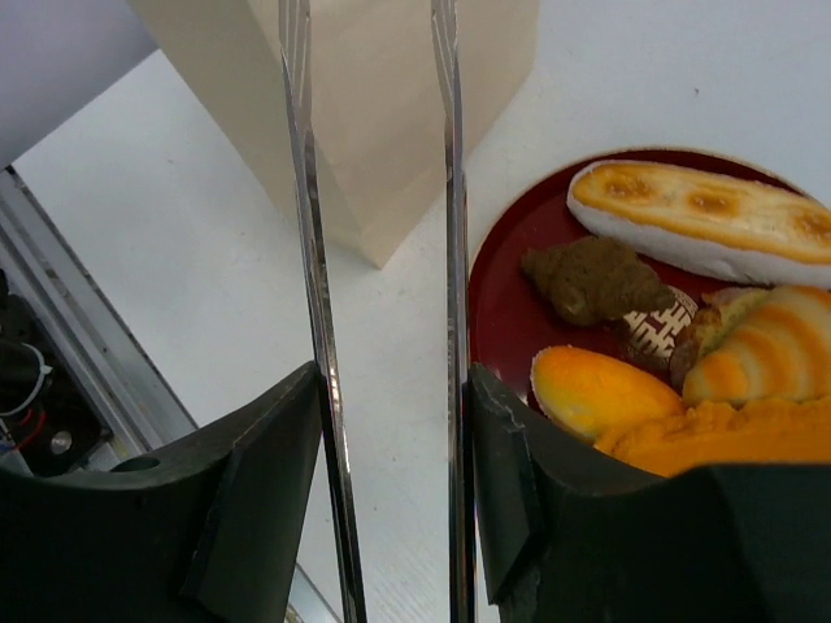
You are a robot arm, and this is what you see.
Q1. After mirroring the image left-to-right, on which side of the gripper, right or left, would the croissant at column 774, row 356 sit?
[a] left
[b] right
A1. a

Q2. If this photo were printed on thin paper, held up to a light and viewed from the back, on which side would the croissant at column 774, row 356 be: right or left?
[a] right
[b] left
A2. b

